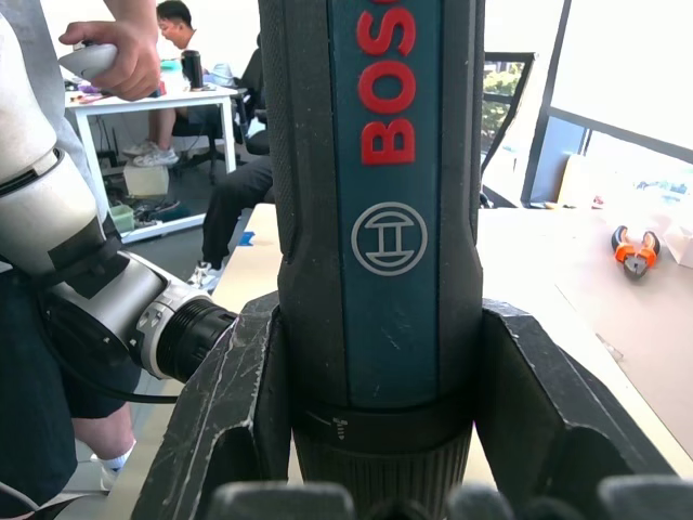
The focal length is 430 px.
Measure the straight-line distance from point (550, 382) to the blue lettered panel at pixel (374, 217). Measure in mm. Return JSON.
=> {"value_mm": 35}
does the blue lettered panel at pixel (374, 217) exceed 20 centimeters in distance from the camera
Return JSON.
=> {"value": false}
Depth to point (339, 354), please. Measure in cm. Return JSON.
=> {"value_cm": 7}
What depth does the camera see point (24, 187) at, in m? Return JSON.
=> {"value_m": 0.22}
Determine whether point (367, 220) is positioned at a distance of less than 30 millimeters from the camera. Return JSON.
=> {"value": false}
